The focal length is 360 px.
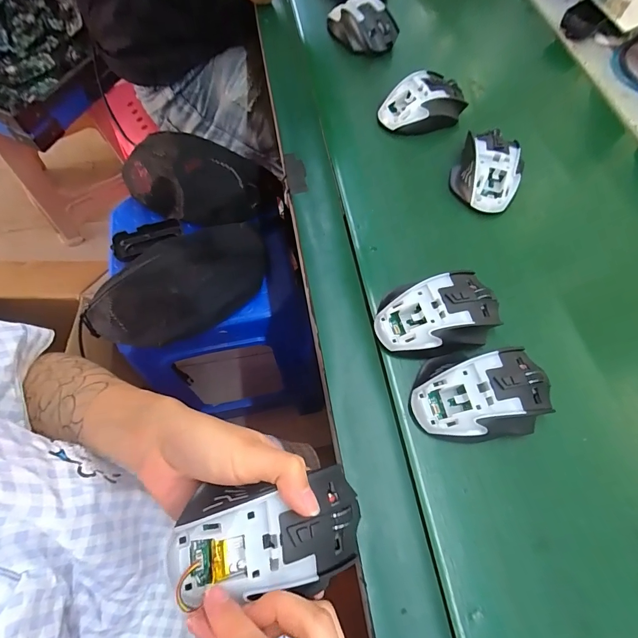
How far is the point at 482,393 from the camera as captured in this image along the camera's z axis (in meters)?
0.28

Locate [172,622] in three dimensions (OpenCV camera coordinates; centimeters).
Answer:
(-12.8, 26.5, 31.4)

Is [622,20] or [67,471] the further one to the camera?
[622,20]

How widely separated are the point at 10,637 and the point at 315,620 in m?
0.16

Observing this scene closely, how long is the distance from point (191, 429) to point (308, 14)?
0.73m

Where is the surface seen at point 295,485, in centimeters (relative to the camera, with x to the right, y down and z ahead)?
(-1.3, 9.0, 19.6)

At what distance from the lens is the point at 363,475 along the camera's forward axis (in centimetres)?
27.4

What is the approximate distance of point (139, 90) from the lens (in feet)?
2.47

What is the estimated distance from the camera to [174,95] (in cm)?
70.6

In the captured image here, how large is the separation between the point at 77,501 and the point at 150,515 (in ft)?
0.24

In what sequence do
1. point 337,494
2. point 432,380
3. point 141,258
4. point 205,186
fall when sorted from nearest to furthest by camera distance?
point 337,494 → point 432,380 → point 141,258 → point 205,186

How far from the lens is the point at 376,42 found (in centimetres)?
52.0

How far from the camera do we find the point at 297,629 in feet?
0.55

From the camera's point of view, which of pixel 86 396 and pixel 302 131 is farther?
pixel 302 131

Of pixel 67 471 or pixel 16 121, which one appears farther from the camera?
pixel 16 121

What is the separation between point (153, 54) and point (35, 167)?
3.275 ft

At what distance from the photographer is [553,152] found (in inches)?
27.61

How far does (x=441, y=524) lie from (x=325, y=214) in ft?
1.00

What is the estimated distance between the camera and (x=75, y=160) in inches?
63.39

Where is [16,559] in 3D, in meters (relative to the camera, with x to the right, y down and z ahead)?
(-0.171, 0.136, 0.204)

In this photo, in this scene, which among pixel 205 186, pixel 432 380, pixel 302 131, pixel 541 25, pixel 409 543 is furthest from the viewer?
pixel 541 25

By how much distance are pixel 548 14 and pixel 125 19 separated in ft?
2.39

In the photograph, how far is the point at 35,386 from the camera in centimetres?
31.0
